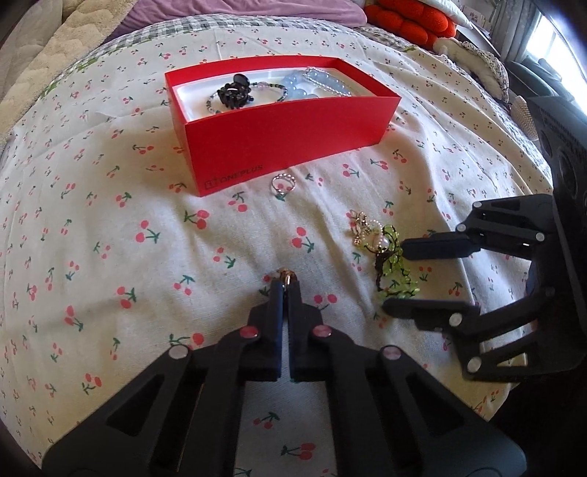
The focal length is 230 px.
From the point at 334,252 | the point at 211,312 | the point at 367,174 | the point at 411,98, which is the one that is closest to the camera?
the point at 211,312

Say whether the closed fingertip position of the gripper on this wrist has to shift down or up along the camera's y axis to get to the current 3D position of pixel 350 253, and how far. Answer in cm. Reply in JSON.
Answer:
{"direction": "up", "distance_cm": 2.1}

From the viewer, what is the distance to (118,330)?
8.9 centimetres

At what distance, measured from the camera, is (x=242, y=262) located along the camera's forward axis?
4.87 inches

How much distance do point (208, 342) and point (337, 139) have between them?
163 millimetres

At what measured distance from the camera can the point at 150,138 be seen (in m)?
0.16

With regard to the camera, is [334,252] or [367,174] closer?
[334,252]

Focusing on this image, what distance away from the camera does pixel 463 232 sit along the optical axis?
11.4 centimetres

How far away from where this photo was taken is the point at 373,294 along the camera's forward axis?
0.12 meters

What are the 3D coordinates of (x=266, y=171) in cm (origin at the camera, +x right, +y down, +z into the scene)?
(-1.2, -4.2, 15.3)

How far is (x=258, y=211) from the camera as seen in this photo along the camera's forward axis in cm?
14.0

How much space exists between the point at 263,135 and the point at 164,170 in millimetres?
78

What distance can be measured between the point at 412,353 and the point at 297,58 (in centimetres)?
25.6

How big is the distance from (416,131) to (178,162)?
0.23 m

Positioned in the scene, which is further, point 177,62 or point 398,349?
point 177,62

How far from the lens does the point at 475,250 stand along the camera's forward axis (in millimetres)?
108

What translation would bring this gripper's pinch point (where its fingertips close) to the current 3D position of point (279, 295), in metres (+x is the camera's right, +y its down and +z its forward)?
(-0.002, -0.005, -0.028)

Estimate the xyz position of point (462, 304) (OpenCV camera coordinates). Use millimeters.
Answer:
(91, 37, 84)

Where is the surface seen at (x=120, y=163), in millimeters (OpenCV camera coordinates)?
(-125, -52, 134)

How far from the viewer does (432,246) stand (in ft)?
0.42

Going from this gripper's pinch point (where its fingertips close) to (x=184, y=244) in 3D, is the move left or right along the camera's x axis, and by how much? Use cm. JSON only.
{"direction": "left", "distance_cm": 5.7}

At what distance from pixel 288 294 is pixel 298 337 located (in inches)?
1.13

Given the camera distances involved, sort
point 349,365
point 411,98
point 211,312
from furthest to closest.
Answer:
1. point 411,98
2. point 211,312
3. point 349,365

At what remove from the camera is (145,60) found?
0.691 ft

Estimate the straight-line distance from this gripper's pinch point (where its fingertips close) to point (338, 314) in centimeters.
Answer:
3.5

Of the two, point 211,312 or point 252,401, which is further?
point 211,312

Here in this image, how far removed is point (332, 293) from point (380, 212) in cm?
7.5
